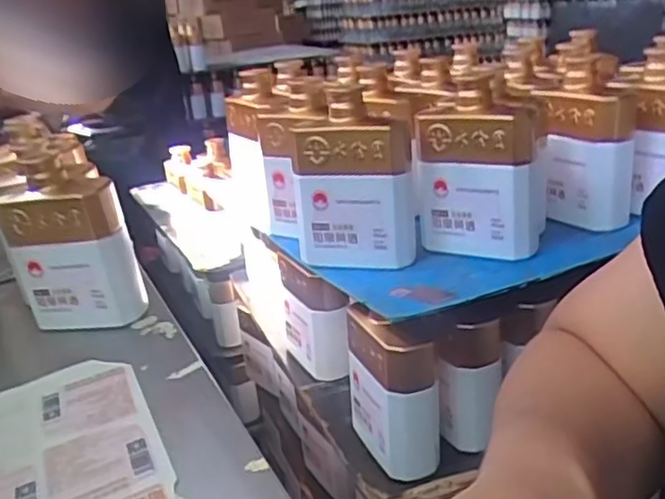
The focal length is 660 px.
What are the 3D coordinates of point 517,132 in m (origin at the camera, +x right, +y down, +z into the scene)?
(0.158, -0.099, 0.564)

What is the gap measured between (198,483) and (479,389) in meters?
0.291

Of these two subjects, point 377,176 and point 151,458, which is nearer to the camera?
point 151,458

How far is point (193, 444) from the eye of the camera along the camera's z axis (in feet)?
1.521

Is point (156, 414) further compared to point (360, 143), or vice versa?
point (360, 143)

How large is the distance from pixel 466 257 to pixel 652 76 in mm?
252

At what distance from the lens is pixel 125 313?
2.082 ft

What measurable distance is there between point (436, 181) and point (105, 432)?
0.355 metres

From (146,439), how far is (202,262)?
824 millimetres

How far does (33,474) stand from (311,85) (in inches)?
16.03

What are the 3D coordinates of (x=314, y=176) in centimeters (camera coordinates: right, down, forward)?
(-1.7, -6.6, 60.5)

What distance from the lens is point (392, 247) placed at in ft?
2.000

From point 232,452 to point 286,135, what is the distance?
0.326 metres

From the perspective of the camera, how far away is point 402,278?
1.957 feet

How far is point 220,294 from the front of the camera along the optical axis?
1.266 metres

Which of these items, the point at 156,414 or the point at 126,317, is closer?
the point at 156,414

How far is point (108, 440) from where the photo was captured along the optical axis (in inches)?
18.74

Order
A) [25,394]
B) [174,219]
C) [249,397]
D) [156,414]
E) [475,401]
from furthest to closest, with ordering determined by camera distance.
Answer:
1. [174,219]
2. [249,397]
3. [475,401]
4. [25,394]
5. [156,414]

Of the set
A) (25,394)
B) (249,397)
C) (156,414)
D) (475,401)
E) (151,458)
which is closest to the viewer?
(151,458)

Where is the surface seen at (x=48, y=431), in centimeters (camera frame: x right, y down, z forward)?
(-21.3, 13.7, 49.7)

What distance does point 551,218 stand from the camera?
2.253 feet

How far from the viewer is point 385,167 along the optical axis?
0.591 metres

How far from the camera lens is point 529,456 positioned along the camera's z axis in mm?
196
